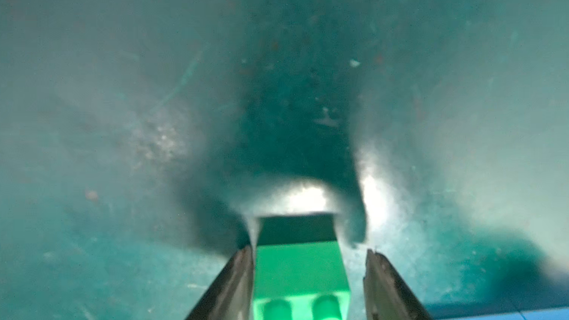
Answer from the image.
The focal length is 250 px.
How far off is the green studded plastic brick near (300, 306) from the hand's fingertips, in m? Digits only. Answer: 0.018
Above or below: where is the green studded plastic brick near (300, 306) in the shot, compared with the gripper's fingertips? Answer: below
